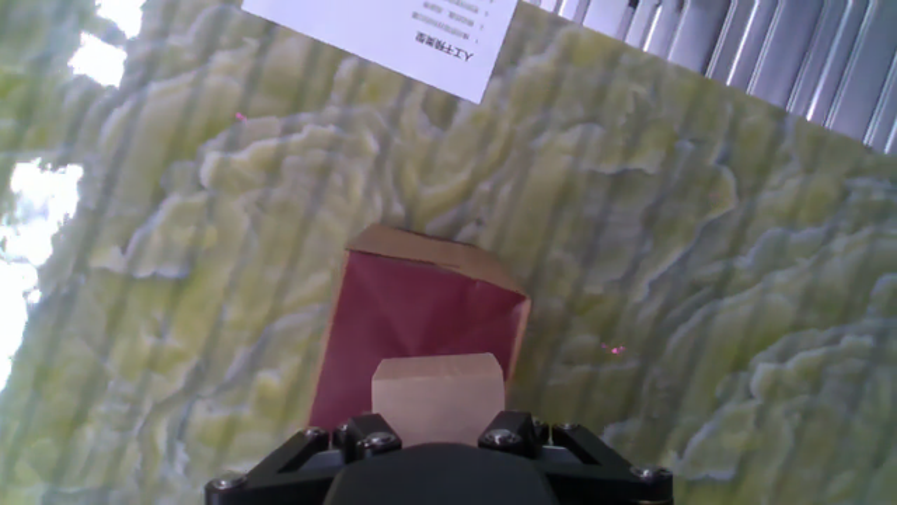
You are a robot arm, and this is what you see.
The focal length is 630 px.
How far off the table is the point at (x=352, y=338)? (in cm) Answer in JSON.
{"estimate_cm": 21.8}
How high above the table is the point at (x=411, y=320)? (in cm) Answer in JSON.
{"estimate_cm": 21.7}
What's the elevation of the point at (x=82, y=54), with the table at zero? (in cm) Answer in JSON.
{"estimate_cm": 0.0}
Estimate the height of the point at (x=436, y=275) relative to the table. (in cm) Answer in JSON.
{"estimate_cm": 21.8}
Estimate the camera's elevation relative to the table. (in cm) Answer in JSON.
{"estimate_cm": 53.2}
